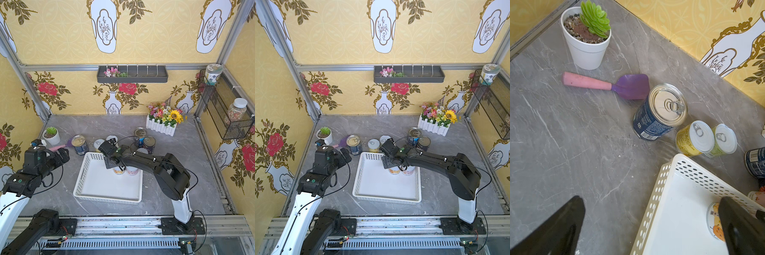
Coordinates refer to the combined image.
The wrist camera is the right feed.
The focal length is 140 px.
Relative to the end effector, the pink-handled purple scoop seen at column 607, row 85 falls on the left.
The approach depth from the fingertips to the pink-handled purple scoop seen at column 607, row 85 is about 0.277 meters.
